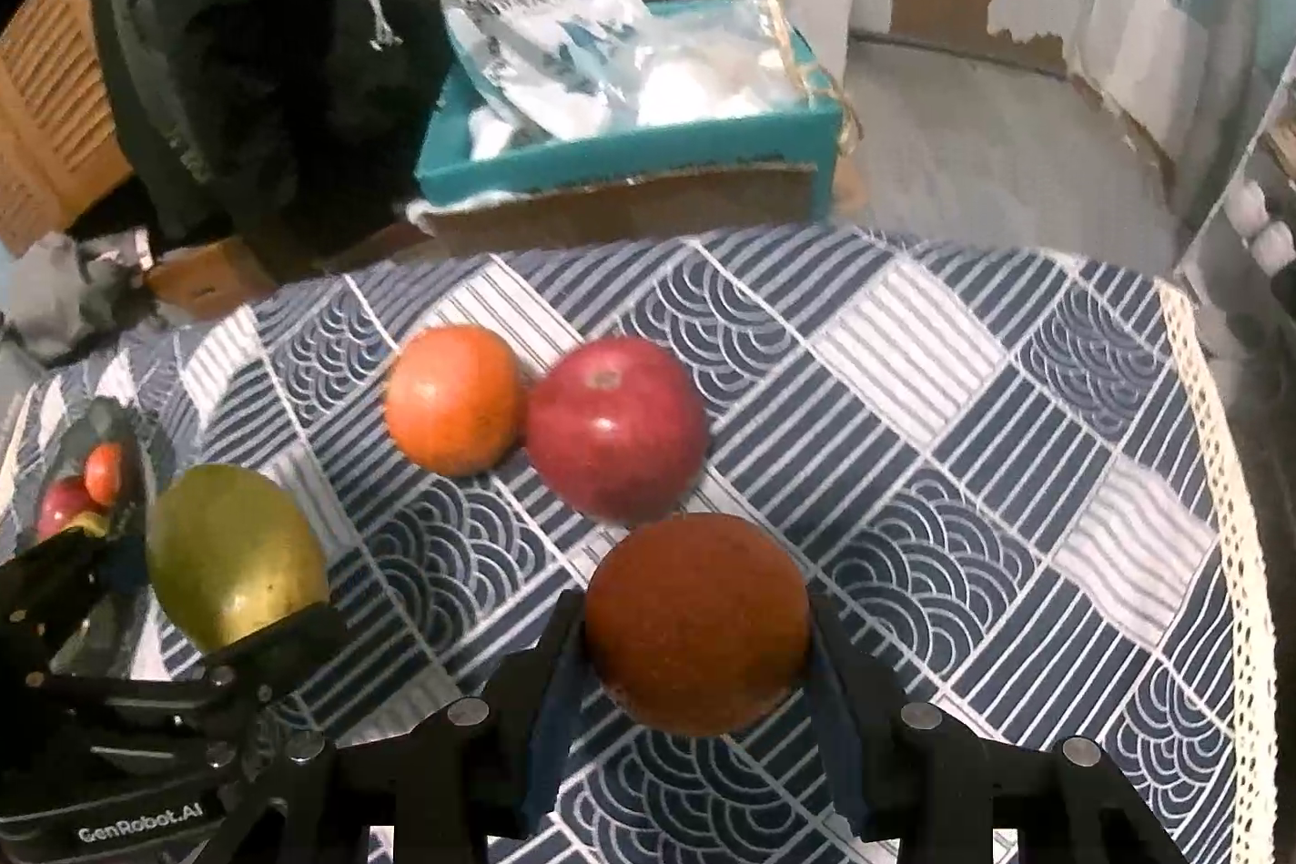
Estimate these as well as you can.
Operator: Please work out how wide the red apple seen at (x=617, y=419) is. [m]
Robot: Side to side, the width of the red apple seen at (x=617, y=419) is about 0.067 m.
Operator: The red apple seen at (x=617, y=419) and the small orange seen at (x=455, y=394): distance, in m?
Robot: A string stretched from the red apple seen at (x=617, y=419) to the small orange seen at (x=455, y=394) would measure 0.072 m.
